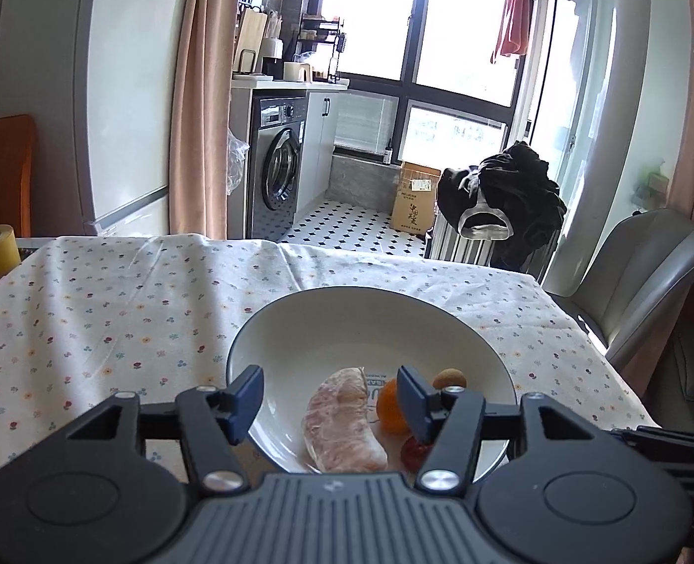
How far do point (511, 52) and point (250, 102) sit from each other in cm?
142.9

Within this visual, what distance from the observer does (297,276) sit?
0.41 meters

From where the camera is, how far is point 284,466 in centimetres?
17.3

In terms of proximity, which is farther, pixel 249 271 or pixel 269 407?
pixel 249 271

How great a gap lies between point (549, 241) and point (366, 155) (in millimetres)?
1935

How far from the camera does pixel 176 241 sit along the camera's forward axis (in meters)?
0.44

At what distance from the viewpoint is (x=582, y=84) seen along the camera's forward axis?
112.0 centimetres

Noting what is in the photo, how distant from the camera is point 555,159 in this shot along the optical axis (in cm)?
148.8

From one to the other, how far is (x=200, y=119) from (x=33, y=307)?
0.92 metres

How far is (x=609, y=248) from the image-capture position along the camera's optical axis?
1.00 m

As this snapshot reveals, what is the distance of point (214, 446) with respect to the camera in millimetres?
67

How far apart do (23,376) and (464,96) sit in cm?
279.4

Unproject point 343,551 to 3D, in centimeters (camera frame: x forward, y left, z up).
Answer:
(4.2, 0.0, -3.8)

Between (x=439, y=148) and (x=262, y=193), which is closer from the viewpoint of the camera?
(x=262, y=193)

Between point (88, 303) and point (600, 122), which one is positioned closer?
point (88, 303)

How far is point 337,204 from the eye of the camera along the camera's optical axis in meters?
2.78

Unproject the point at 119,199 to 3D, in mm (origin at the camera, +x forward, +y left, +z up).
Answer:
(851, 615, 228)
